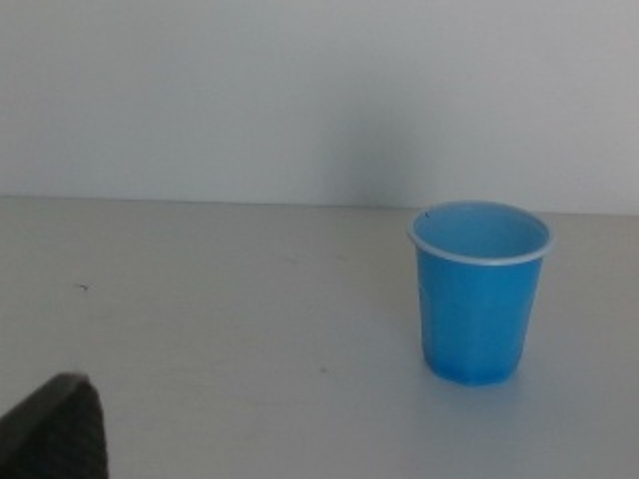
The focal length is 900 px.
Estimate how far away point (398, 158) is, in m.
0.657
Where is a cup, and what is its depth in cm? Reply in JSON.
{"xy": [478, 294], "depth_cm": 42.8}
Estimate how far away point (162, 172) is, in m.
0.672
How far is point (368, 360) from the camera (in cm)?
47.4
